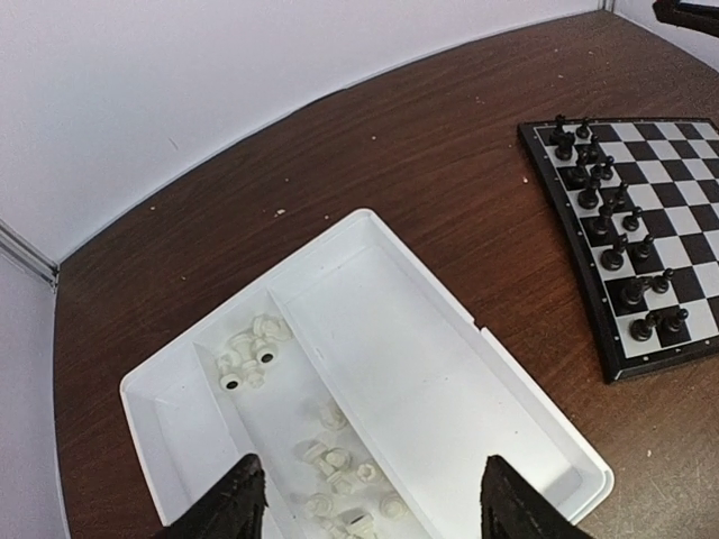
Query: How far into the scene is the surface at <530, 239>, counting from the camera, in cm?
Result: about 30.7cm
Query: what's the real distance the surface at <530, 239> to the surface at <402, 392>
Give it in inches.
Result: about 6.7in
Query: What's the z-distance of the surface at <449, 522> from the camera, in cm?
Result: about 21.1cm
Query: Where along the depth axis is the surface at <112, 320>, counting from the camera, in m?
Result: about 0.367m
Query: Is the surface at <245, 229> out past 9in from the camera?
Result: yep
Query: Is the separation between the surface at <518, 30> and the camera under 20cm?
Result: nope
